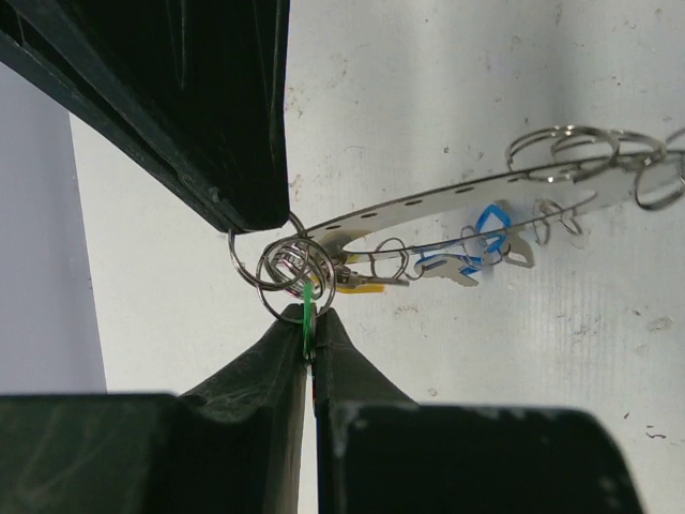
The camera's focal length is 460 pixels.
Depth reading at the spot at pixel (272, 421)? about 6.6 centimetres
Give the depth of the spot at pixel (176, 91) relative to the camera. about 9.0 centimetres
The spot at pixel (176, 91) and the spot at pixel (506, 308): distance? about 24.9 centimetres
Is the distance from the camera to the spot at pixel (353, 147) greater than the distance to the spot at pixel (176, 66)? yes
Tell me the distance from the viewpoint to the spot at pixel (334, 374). about 8.8 centimetres
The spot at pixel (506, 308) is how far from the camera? about 28.9 centimetres
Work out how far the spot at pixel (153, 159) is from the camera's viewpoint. about 10.4 centimetres
